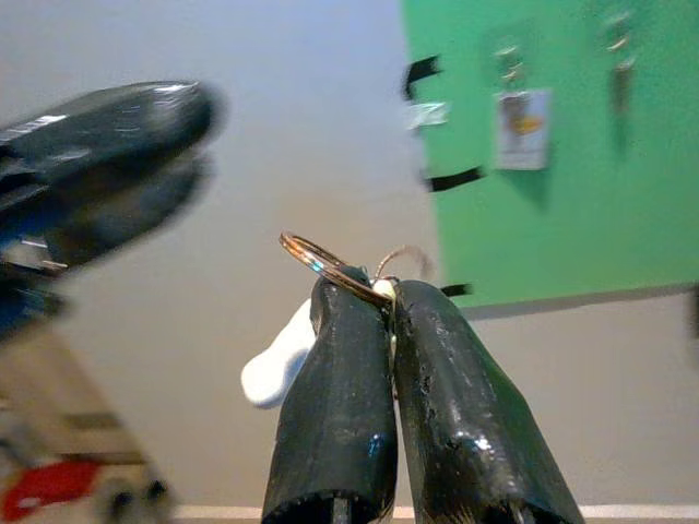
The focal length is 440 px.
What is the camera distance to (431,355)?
6.6 cm

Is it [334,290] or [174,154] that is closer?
[334,290]

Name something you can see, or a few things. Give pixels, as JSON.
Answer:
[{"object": "white tag", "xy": [275, 366]}, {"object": "brass key ring", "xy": [318, 259]}]

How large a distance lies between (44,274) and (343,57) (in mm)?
402

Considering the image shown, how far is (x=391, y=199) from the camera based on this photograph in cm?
52.8

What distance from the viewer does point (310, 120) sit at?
50.3 centimetres

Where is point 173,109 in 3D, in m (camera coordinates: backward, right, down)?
(-0.124, -0.049, -0.041)

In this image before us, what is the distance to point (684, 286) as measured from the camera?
52.0 cm

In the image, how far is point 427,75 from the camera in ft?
1.496

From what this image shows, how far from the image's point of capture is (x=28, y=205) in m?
0.115

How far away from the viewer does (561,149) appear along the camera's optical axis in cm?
46.5

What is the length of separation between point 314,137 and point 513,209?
0.802 feet

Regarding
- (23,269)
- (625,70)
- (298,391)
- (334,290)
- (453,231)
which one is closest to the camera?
(298,391)

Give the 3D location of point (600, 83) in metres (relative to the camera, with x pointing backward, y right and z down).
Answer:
(-0.431, 0.248, -0.169)

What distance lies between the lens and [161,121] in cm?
12.3

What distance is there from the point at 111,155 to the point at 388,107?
0.399 metres

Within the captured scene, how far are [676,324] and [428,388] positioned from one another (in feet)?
2.069

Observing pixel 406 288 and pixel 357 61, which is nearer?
pixel 406 288
